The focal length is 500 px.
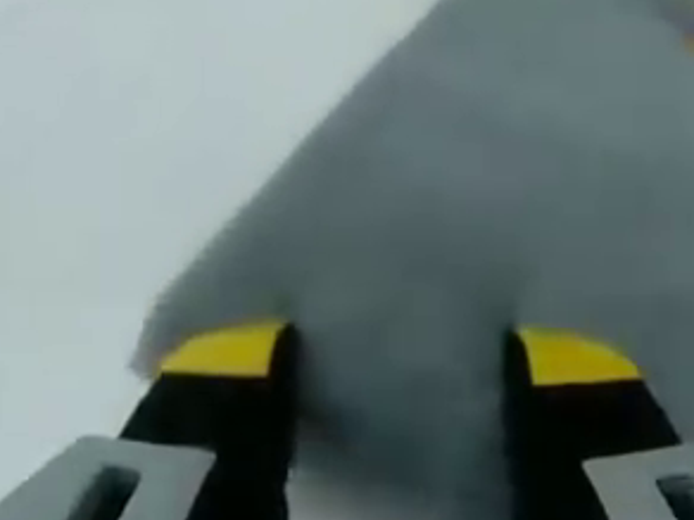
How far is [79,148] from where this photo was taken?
197 millimetres

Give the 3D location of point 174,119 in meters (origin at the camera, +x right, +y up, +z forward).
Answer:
(-0.075, 0.057, 0.204)

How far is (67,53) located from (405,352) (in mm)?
257

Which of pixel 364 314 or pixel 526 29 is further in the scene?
pixel 526 29

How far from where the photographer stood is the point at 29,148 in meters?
0.20

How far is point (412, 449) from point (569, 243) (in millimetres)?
75

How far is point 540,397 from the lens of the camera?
0.09m

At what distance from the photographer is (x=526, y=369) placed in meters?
0.10

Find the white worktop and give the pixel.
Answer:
[15, 112]

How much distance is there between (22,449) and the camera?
0.397ft

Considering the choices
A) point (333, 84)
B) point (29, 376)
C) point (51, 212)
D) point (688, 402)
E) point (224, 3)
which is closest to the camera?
point (688, 402)

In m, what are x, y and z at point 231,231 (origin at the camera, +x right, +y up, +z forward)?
(-0.035, 0.008, 0.154)

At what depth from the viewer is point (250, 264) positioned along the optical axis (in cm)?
14.5

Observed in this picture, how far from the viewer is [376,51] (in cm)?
22.5

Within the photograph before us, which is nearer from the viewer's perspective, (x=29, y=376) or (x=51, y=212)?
(x=29, y=376)

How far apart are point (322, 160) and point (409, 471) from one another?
10.4 centimetres

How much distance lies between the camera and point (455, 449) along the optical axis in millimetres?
114
